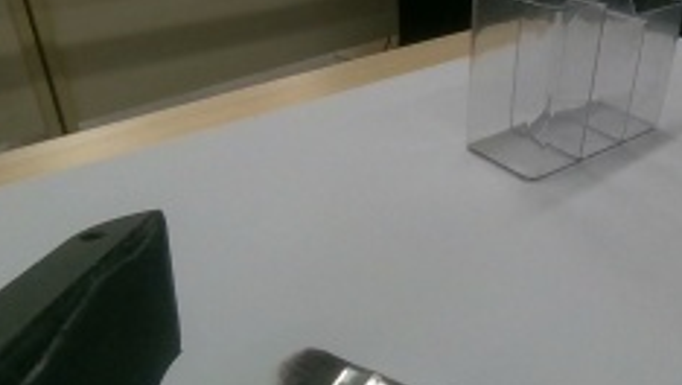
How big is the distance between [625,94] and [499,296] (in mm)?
169

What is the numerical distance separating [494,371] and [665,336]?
0.074 m

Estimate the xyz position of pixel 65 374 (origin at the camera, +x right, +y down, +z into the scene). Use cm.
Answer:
(-2.7, 1.8, 6.6)

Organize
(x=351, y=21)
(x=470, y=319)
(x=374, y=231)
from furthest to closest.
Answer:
(x=351, y=21)
(x=374, y=231)
(x=470, y=319)

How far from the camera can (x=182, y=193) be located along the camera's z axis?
0.354m

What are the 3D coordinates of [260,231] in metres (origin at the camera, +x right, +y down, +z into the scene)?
(-0.039, 0.020, 0.319)

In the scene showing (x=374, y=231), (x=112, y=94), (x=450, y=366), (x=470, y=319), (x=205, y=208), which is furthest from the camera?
(x=112, y=94)

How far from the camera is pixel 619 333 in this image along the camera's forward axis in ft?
0.801

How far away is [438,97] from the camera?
0.456 m

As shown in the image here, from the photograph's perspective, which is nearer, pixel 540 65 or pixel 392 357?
pixel 392 357

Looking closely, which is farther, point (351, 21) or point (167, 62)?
point (351, 21)

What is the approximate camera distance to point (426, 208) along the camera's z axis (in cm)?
33.0

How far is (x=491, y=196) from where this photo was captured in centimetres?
33.6

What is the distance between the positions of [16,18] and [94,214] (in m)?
1.172

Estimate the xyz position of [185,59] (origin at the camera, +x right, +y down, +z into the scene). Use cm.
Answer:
(-37.5, -32.3, 157.9)

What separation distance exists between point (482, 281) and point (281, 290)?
0.290 feet

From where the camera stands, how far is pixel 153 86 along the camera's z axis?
1.561 m

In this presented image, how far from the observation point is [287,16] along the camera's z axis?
5.549 ft

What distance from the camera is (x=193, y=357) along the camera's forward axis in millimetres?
248

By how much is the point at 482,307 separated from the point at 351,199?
0.344 feet

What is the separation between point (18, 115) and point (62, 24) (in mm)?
213

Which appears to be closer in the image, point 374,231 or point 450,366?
point 450,366

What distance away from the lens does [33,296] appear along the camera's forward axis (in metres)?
0.067
